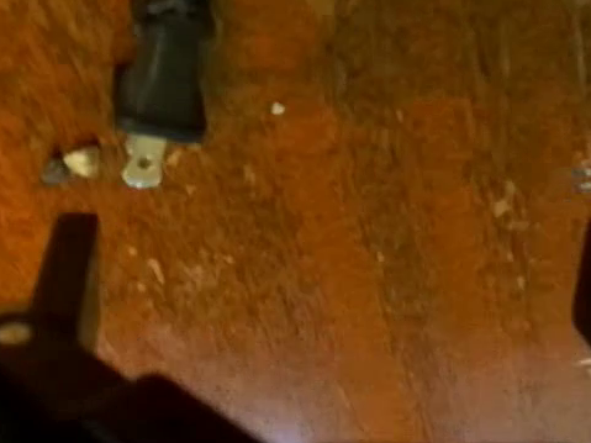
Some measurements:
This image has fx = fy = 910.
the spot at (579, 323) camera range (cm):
17.2
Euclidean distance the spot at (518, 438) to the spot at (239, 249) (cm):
13.9
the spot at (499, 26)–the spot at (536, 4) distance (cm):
0.9
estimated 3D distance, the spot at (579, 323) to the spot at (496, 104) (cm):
6.8
